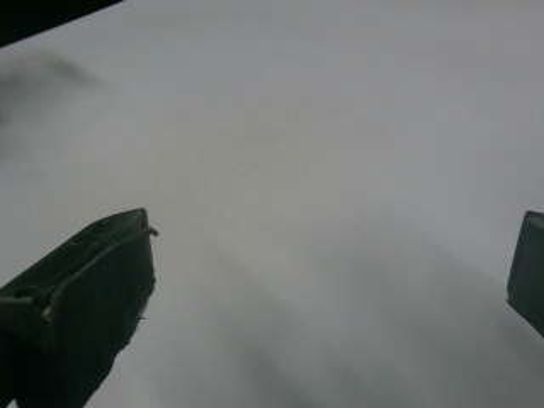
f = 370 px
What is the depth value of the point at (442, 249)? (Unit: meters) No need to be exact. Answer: 0.16 m
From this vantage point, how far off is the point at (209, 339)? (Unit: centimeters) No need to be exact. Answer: 15 cm
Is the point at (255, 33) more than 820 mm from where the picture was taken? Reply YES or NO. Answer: NO
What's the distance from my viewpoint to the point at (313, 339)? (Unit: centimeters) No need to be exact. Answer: 15 cm
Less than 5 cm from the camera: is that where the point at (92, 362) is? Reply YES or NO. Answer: NO
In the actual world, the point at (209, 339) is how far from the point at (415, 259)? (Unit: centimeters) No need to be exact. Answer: 10 cm
